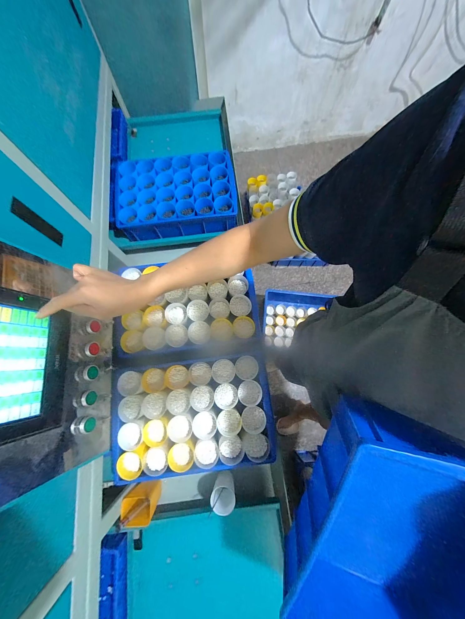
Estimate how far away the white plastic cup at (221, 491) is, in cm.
56.9
